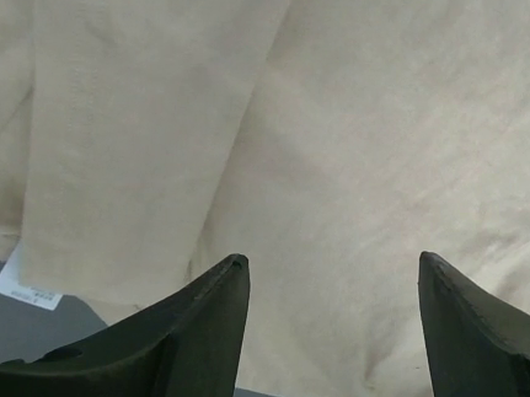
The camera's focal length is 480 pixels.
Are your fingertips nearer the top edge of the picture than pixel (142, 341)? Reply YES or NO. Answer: YES.
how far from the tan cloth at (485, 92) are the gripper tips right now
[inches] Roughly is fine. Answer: 4 in.
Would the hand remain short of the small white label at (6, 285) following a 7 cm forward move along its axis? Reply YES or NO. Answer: NO.
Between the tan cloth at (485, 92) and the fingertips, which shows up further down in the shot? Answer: The fingertips.
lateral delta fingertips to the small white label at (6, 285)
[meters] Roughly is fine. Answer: 0.16 m to the left.
